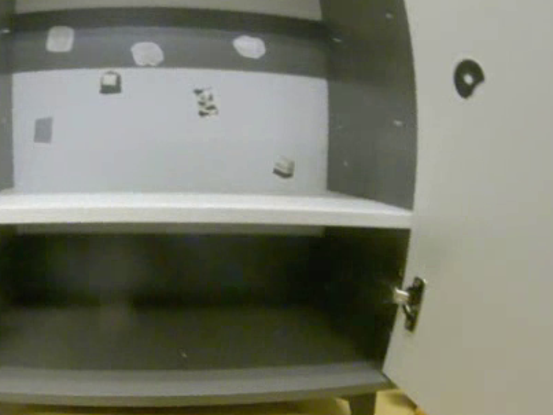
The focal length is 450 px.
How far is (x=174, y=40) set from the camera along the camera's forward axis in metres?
0.599

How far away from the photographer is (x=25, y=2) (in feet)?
1.705

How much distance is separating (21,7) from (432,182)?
60.5cm

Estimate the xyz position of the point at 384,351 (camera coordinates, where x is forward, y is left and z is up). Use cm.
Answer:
(44.2, -12.5, -16.4)

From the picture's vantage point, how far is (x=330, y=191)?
681 mm

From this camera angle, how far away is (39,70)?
0.542m

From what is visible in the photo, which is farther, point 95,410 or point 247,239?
point 247,239

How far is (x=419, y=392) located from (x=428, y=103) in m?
0.308

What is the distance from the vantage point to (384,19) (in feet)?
1.600

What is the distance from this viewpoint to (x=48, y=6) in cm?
53.3

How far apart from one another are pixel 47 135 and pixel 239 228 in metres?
0.315

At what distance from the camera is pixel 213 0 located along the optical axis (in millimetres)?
608

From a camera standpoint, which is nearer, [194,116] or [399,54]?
[399,54]

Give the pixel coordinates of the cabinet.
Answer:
(173, 187)

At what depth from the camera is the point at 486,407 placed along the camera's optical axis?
291 mm

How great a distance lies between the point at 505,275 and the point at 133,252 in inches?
18.32

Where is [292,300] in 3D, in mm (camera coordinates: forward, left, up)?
(623, -27, -149)

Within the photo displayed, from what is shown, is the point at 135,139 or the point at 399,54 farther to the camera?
the point at 135,139
